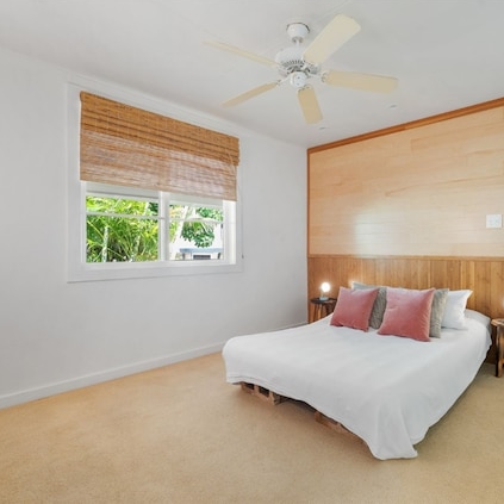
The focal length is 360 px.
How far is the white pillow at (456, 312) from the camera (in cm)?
331.3
